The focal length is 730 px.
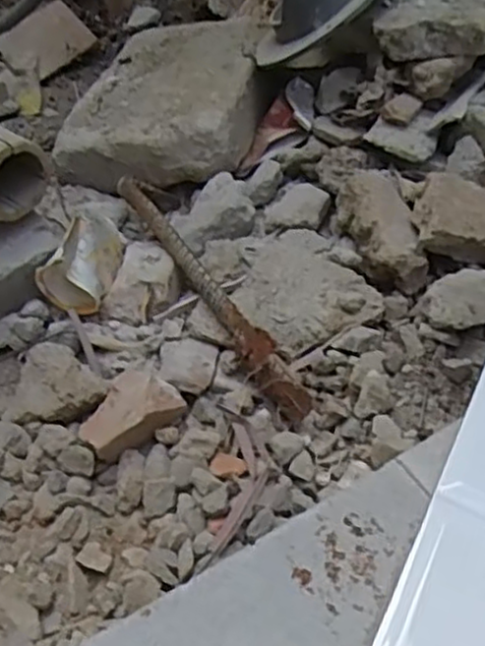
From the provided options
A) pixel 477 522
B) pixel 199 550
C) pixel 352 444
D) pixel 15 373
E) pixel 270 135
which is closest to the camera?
pixel 477 522

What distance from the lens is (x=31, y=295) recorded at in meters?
0.652

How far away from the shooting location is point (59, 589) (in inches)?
19.52

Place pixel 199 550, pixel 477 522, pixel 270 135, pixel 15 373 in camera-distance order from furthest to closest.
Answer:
pixel 270 135, pixel 15 373, pixel 199 550, pixel 477 522

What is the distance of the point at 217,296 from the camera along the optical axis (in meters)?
0.618

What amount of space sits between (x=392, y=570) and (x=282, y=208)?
37.4 centimetres

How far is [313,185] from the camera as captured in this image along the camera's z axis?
70.5cm

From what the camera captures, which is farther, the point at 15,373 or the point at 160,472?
the point at 15,373

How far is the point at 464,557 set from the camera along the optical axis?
43.1 cm

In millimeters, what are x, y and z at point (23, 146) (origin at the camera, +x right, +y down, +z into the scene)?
(-189, -152, 612)

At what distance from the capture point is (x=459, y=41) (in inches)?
26.58

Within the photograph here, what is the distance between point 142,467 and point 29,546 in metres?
0.097

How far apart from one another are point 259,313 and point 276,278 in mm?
36

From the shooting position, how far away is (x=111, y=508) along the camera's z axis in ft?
1.770

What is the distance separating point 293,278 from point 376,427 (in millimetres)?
146

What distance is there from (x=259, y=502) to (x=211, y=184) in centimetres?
32.4

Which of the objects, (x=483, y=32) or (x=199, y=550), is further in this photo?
(x=483, y=32)

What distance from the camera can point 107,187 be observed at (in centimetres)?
76.1

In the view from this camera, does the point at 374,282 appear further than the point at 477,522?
Yes

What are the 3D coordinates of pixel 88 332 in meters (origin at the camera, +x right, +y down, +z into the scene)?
(-0.136, 0.009, 0.632)

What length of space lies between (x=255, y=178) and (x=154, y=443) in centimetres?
30.1

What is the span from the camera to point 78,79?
97.3 cm

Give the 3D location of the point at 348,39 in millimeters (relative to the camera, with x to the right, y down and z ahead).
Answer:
(107, -287, 733)
